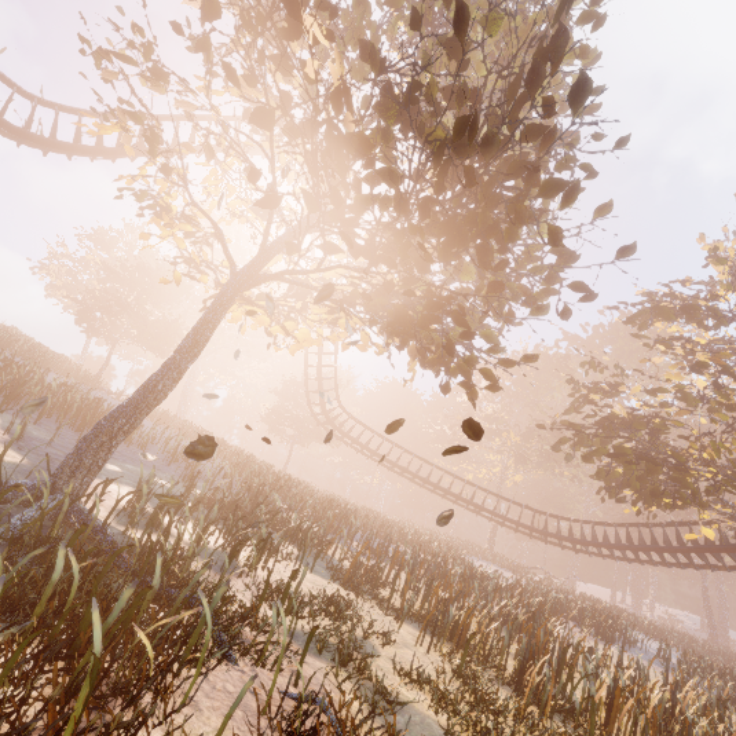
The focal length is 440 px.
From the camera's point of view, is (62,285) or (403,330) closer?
(403,330)

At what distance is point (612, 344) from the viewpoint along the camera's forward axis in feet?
212

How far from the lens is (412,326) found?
10.6 metres

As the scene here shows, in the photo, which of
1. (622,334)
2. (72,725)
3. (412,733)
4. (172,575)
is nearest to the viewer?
(72,725)

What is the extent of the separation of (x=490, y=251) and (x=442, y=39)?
134 inches

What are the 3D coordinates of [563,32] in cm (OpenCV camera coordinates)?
(255, -442, 580)

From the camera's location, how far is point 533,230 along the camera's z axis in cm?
748

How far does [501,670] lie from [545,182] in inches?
398

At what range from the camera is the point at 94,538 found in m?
6.76

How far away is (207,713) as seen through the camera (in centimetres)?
443

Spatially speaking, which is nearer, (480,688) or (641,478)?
(480,688)

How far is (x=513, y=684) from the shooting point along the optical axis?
994 cm

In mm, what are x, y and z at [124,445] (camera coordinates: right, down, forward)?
(-9044, 2826, 15977)

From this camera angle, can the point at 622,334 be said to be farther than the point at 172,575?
Yes

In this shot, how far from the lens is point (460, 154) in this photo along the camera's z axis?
6580 mm

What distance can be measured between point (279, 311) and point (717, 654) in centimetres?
5187

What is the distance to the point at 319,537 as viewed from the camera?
1642cm

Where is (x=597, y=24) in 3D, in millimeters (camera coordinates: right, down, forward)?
(4716, -7109, 9142)

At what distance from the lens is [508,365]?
10.8 metres

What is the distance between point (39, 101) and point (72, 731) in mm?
20720

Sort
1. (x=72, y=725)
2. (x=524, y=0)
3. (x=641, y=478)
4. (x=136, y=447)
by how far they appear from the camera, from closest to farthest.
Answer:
1. (x=72, y=725)
2. (x=524, y=0)
3. (x=136, y=447)
4. (x=641, y=478)

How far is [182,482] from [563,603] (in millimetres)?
21760

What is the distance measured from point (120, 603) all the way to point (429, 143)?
22.1 ft
